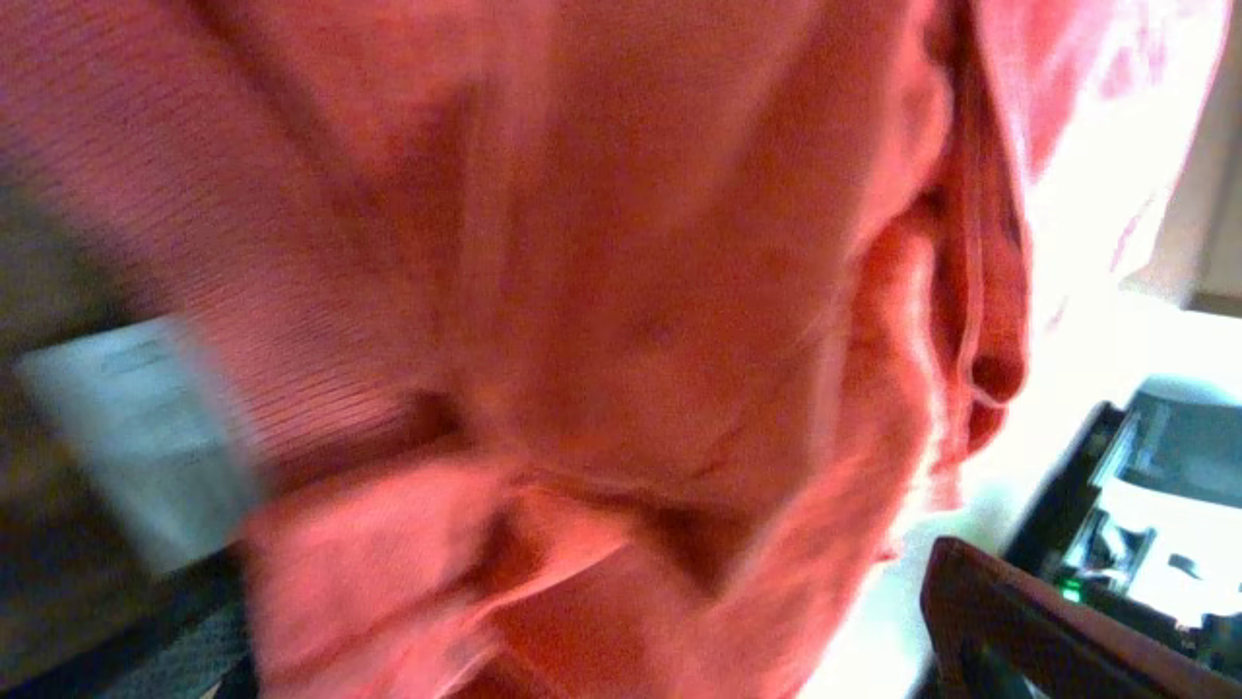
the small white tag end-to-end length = 3.3 cm
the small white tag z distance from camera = 7.5 cm
